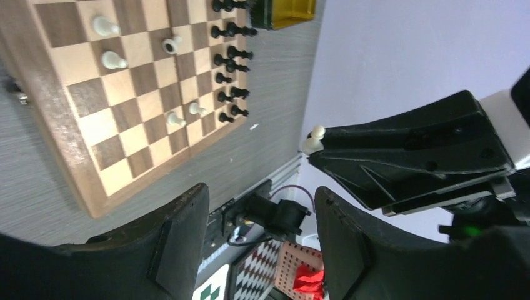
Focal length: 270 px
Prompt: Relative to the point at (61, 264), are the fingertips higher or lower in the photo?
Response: higher

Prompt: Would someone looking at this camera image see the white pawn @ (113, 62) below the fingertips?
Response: no

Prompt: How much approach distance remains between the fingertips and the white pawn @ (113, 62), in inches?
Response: 5.5in

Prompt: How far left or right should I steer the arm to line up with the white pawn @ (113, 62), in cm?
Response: left 13.7cm

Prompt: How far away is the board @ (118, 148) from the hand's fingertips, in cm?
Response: 20.8cm

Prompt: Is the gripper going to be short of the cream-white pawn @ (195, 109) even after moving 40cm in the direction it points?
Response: no

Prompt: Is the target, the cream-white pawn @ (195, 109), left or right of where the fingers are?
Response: left

